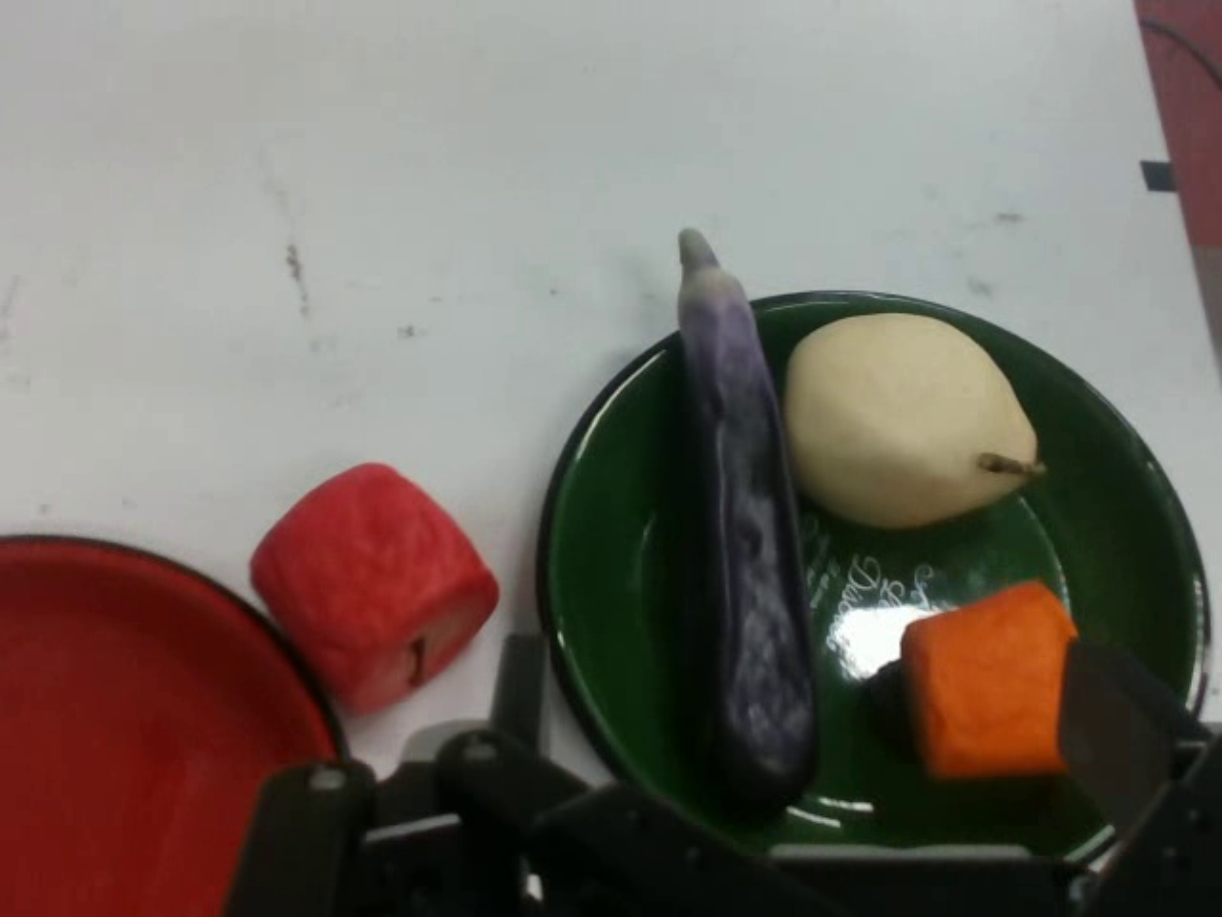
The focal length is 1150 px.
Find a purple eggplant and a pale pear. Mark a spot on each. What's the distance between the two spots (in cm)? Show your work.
Purple eggplant: at (743, 554), depth ≈ 37.1 cm
Pale pear: at (900, 419), depth ≈ 38.0 cm
Offset in the image plane ≈ 6.8 cm
Depth offset = 38.0 - 37.1 = 0.9 cm
Total distance = √(offset in the image plane² + depth offset²) = √(6.8² + 0.9²) = 6.9 cm
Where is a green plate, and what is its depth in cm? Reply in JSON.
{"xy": [1127, 478], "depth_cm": 41.0}
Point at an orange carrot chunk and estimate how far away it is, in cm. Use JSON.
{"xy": [984, 679], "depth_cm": 34.6}
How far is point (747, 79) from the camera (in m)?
0.537
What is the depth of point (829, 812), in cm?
37.4
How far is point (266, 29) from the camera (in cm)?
54.7
